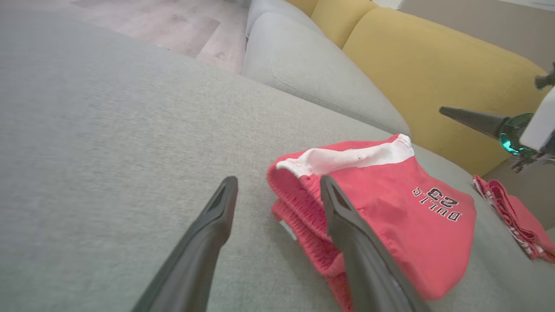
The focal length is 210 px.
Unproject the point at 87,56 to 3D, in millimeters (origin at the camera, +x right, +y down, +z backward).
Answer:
(-213, -122, -225)

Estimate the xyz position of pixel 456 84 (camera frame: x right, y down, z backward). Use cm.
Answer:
(58.2, -26.4, -66.7)

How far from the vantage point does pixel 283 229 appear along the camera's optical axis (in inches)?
6.70

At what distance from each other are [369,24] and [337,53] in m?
0.40

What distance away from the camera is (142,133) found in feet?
0.58

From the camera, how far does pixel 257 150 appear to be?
221mm

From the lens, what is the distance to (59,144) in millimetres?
143

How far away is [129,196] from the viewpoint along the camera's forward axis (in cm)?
14.0

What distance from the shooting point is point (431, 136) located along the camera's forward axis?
0.71 m

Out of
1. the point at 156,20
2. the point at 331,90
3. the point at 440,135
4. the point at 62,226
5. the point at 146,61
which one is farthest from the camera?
the point at 156,20

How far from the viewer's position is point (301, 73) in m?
0.60

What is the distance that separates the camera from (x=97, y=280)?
4.21 inches

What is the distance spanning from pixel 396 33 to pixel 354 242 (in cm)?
127.5

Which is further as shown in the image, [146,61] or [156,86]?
[146,61]

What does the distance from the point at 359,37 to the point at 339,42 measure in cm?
25.6

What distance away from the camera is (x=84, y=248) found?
0.11m

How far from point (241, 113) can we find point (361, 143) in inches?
6.58

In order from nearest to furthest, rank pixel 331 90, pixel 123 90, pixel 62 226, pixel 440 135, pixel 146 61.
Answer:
pixel 62 226 → pixel 123 90 → pixel 146 61 → pixel 331 90 → pixel 440 135

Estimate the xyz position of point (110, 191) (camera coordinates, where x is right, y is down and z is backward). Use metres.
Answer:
(-0.110, 0.017, -0.137)

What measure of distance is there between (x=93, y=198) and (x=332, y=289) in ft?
0.56

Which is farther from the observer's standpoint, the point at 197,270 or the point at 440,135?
the point at 440,135

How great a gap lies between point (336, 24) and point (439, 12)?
69.3 centimetres

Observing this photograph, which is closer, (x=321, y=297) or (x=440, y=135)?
(x=321, y=297)
